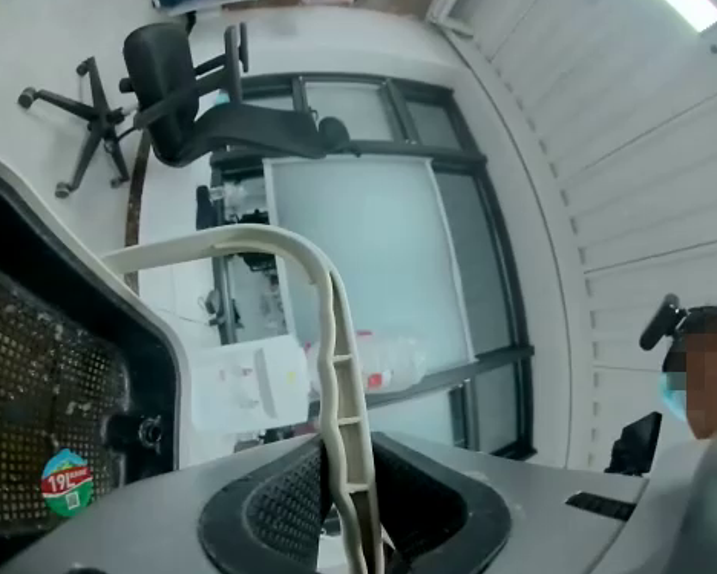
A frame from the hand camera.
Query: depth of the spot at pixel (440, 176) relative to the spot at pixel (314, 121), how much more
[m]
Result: 0.85 m
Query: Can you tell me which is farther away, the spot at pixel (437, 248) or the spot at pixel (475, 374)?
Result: the spot at pixel (437, 248)
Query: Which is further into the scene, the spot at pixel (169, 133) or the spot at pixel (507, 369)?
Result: the spot at pixel (507, 369)
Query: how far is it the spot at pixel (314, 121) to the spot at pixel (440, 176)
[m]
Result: 1.26 m
